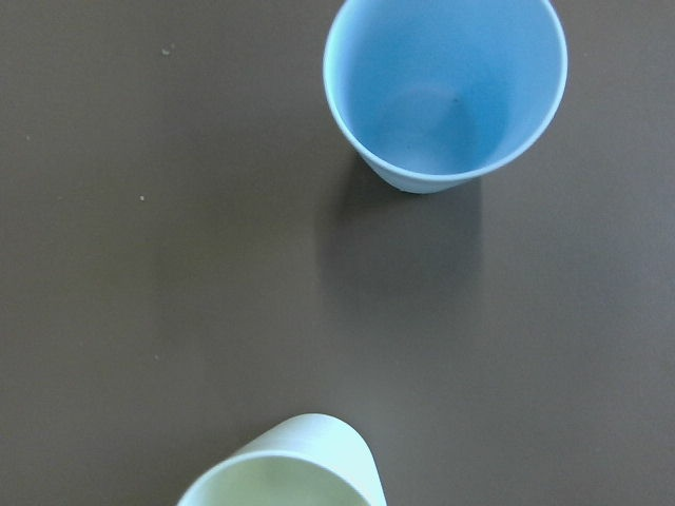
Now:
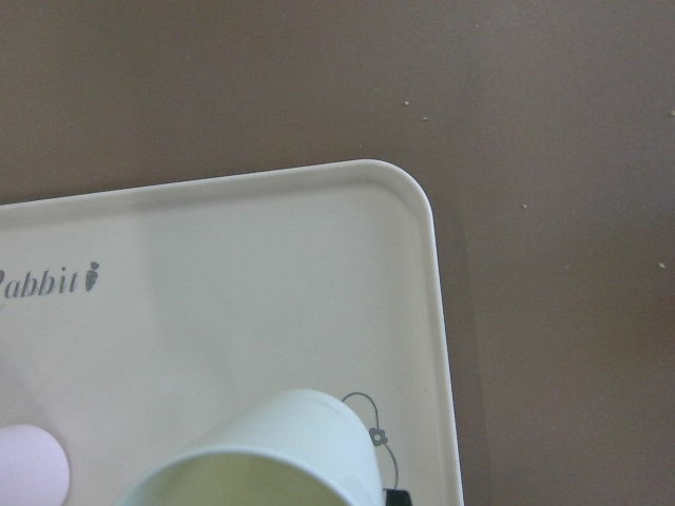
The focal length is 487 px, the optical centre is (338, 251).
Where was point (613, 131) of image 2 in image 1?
[111, 67]
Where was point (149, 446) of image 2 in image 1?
out of view
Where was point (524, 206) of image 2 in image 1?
[28, 137]
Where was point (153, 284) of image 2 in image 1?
out of view
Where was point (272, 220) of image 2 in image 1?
out of view
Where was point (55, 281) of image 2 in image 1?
out of view
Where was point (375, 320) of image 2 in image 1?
out of view
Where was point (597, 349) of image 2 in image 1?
[80, 278]
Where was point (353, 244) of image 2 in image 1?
out of view
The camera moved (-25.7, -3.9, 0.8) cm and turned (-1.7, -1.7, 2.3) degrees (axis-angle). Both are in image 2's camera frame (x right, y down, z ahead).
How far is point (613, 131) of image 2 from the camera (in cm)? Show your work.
Same point in image 1: (111, 67)
Lens distortion: small
Corrected for the turn = (111, 67) rotated by (1.7, 1.7, -2.3) degrees = (118, 62)
Parallax in x = 118 - 613 = -495 px
Pixels from centre = 118 - 338 = -220 px
Depth = (focal length · move right - pixels from centre · move ahead) / parallax = (487 · (-25.7) - (-220) · 0.8) / (-495) = (-12515.9 - (-176)) / (-495) = -12339.9 / (-495) = 24.9 cm
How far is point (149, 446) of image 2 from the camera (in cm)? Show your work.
Same point in image 1: out of view, so can't triangulate
Estimated depth ≈ 27.5 cm
